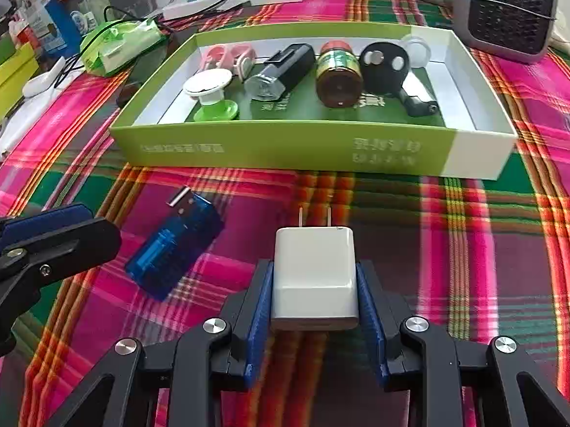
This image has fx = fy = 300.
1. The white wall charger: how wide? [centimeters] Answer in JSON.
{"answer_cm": 3.1}
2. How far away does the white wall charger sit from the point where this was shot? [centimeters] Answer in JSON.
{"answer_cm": 10.9}
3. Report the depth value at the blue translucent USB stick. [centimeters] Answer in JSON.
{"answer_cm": 12.1}
